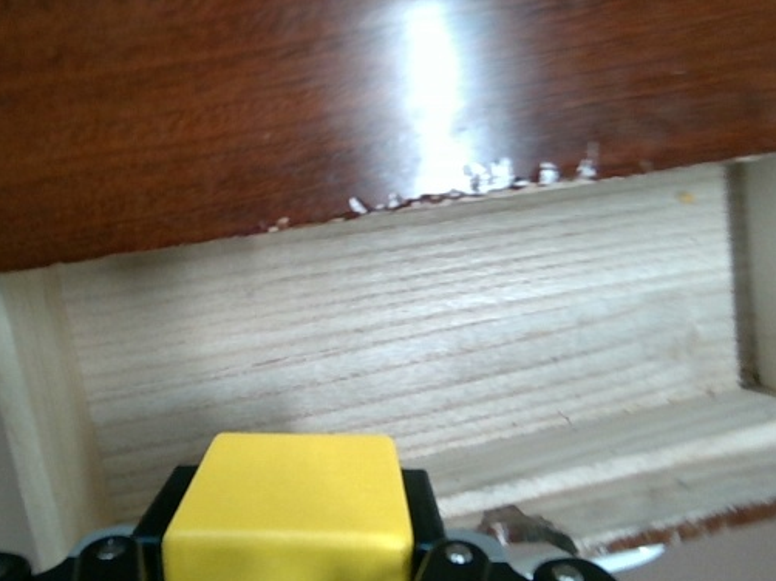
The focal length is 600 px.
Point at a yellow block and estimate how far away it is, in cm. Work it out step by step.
Location: (286, 550)
Edge pixels: (164, 543), (411, 543)
Span in the image = 411 - 164 = 247 px
Real span: about 4.9 cm
Depth = focal length * real span / span in the image = 600 * 4.9 / 247 = 11.9 cm
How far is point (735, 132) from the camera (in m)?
0.18
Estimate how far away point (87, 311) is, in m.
0.24
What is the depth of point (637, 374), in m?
0.28
